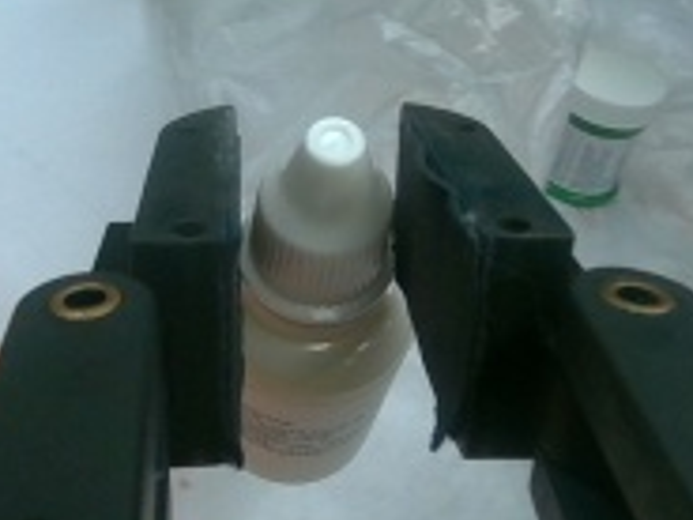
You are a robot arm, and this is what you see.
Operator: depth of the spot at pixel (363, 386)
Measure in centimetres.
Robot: Maybe 12.6 cm.
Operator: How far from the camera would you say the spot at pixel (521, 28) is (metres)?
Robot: About 0.199 m.
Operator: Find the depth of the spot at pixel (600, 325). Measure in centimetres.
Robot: 7.5 cm from the camera.
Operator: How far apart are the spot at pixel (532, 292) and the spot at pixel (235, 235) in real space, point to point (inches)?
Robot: The distance is about 1.2 in.
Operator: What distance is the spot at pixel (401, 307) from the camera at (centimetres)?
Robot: Its depth is about 12.3 cm.
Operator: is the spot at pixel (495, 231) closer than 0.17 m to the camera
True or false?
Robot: True.
